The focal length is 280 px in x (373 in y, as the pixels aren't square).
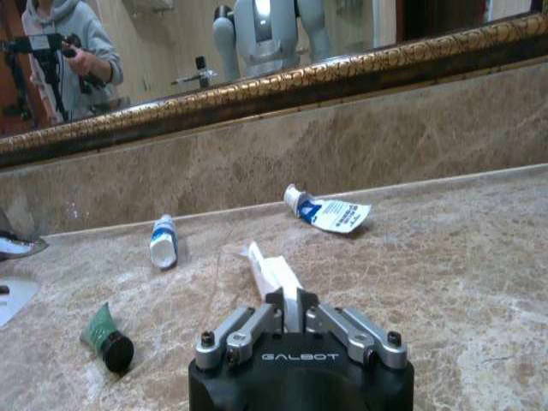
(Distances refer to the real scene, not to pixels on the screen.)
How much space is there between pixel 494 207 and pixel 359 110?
0.742 feet

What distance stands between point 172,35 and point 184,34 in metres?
0.10

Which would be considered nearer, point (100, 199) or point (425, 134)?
point (425, 134)

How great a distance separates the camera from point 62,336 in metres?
0.32

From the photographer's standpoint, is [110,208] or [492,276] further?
[110,208]

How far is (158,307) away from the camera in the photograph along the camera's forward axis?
0.33 metres

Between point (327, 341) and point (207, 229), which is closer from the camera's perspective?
point (327, 341)

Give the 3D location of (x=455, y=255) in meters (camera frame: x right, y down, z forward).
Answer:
(0.200, 0.037, 0.309)

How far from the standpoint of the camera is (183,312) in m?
0.32

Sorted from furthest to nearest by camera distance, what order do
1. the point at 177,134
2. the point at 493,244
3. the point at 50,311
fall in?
the point at 177,134
the point at 50,311
the point at 493,244

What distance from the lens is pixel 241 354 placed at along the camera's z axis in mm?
126

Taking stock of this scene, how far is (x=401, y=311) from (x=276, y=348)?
0.17 metres

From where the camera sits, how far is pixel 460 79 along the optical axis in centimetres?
45.1

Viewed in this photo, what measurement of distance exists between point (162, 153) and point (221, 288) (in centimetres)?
30.4

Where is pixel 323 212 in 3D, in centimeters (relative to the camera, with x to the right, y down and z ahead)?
(7.4, 0.1, 43.4)

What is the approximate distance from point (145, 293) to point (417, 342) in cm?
31.7

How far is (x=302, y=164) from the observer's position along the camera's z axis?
0.52 m

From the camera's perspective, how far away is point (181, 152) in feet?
1.78

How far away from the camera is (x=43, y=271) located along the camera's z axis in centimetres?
48.6

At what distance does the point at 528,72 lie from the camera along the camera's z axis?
1.431ft

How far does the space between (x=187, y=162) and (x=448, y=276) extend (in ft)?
1.49

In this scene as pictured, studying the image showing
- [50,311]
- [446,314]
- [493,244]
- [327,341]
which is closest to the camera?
[327,341]

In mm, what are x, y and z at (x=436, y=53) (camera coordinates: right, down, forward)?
(253, -188, 435)
